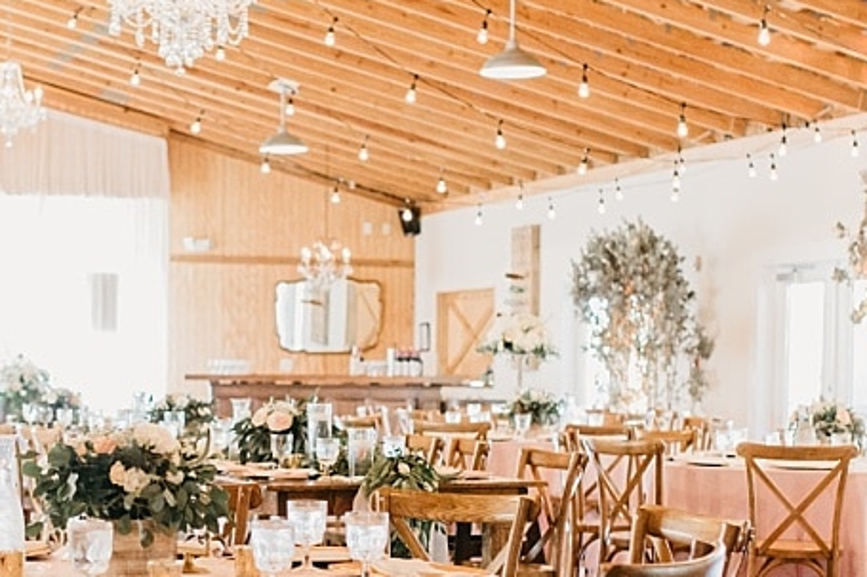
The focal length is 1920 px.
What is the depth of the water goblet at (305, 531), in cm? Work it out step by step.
Endpoints: (307, 498), (307, 564)
True size ≈ 14.1 cm
Size in pixels = 564 − 498 = 66 px
Depth = focal length × true size ÷ size in pixels = 1920 × 14.1 ÷ 66 = 410.2 cm
